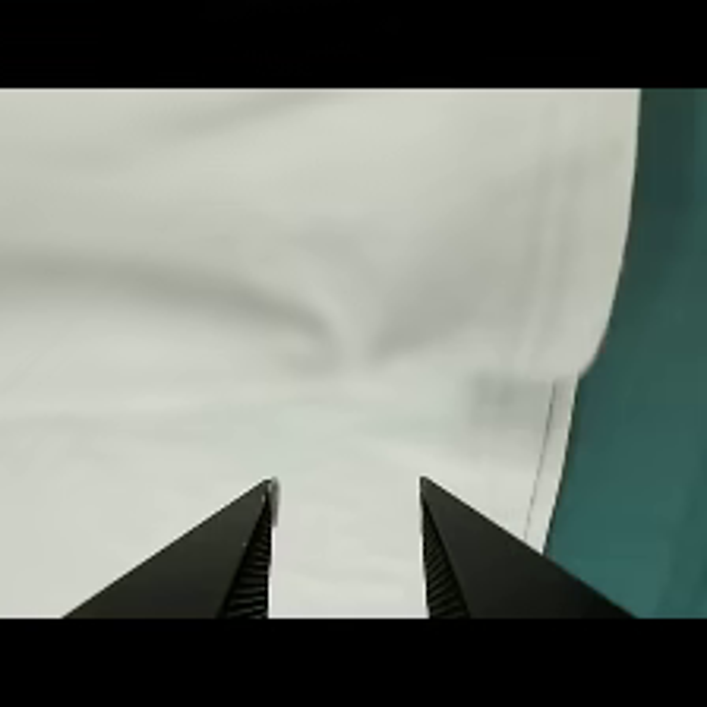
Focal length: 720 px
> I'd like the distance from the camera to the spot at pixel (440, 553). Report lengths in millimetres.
Looks like 138 millimetres.
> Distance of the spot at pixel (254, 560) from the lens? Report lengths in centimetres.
It's about 14 centimetres away.
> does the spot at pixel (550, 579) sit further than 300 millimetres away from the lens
no
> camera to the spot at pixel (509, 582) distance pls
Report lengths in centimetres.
The spot at pixel (509, 582) sits about 11 centimetres away.
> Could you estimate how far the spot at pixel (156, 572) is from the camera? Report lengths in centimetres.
12 centimetres, roughly.
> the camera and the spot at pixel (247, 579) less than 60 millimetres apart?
no
